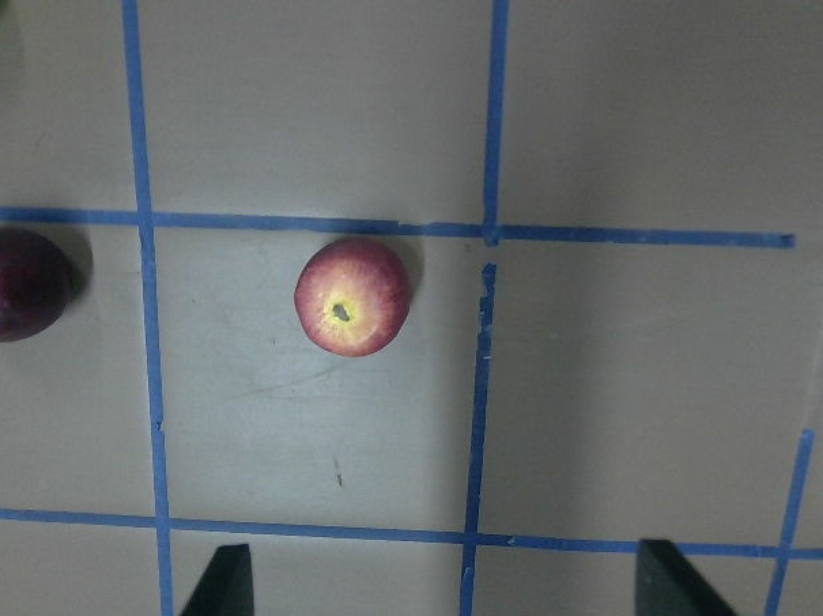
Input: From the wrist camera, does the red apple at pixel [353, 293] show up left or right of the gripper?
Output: Left.
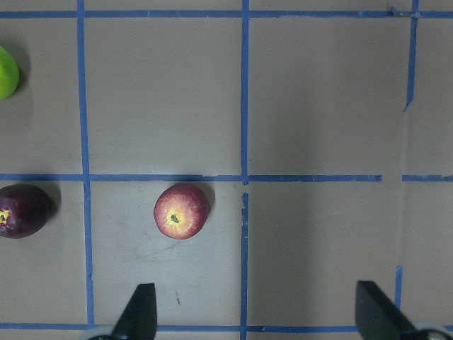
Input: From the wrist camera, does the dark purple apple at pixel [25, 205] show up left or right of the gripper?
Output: Left.
